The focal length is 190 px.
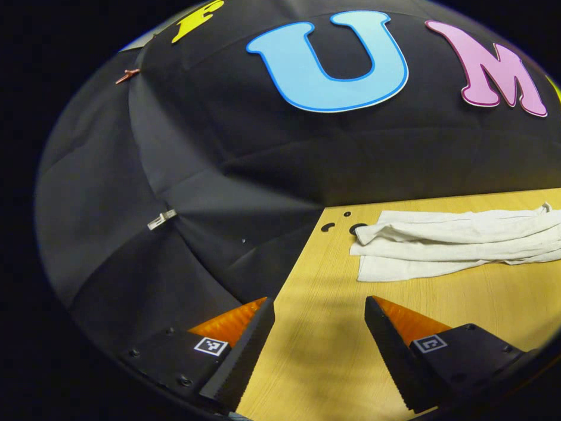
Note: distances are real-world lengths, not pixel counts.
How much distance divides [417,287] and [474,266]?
0.14m

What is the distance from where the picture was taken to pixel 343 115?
0.35 meters

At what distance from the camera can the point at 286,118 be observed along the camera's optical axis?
0.40m

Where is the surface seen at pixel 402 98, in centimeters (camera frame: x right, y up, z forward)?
(23.0, 26.5, 26.4)

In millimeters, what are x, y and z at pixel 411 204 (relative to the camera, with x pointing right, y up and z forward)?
(388, 24, 472)

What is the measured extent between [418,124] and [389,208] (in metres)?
0.30

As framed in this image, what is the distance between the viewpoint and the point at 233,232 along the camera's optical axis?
2.159ft

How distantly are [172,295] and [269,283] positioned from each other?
385 millimetres

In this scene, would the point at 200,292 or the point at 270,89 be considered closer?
the point at 270,89

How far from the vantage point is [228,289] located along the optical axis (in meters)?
0.66

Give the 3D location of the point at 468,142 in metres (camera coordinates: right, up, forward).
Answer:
(0.423, 0.191, 0.252)

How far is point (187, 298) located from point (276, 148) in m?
0.59

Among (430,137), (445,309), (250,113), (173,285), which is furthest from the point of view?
(173,285)

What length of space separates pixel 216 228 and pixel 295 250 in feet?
0.99

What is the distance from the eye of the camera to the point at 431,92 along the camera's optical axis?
219 mm

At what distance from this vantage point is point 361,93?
0.938 ft

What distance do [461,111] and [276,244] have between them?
739 millimetres

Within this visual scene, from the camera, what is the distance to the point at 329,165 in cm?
47.8

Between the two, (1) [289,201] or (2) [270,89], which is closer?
(2) [270,89]

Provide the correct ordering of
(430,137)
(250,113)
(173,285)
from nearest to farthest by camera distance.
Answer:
(430,137)
(250,113)
(173,285)

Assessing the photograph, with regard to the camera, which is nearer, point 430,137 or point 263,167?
point 430,137

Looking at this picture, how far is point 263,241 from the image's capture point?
703 mm

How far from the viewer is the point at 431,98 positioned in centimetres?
22.9
